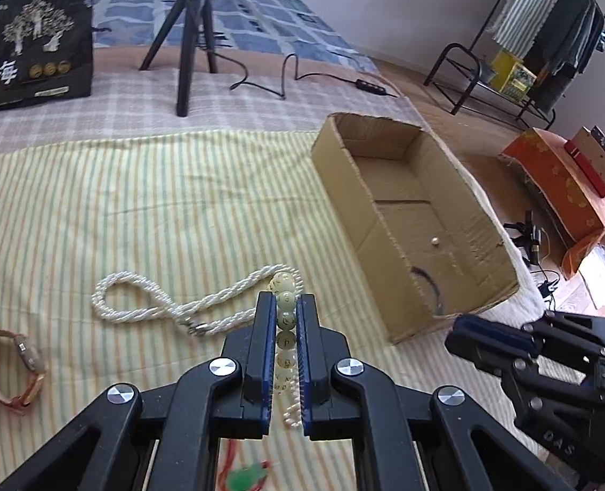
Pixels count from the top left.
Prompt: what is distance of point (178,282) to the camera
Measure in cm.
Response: ~24.6 cm

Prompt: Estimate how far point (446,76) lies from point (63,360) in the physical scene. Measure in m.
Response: ~2.497 m

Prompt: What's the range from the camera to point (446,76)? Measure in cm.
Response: ~195.4 cm

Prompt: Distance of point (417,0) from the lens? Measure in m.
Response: ~1.471 m

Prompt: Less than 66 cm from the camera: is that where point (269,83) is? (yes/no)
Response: Yes

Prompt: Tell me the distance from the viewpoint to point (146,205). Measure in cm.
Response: ~27.3 cm

